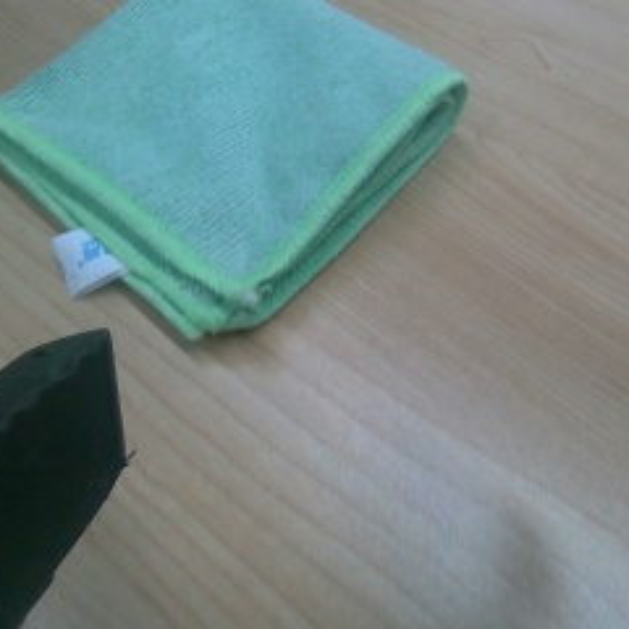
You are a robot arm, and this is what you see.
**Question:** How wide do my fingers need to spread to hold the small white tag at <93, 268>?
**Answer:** 14 millimeters.

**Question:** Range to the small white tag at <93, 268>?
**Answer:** 171 millimeters.

